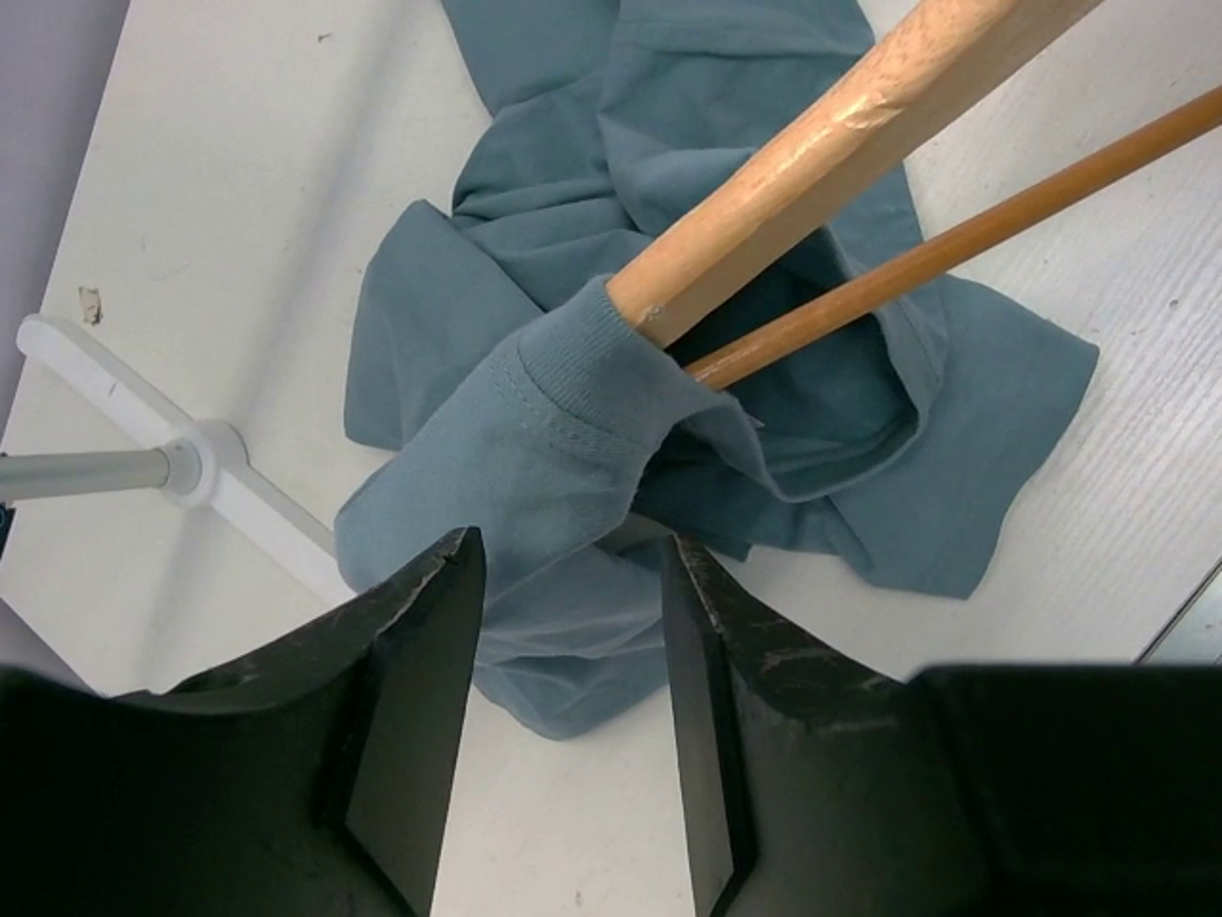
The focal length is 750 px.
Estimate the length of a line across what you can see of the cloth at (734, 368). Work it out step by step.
Actual span: about 34.0 cm
Endpoints: (350, 368), (1093, 368)
Span in pixels = 1093 - 350 = 743 px
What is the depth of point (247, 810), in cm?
5.8
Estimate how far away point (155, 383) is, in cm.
52.3
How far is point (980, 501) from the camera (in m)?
0.315
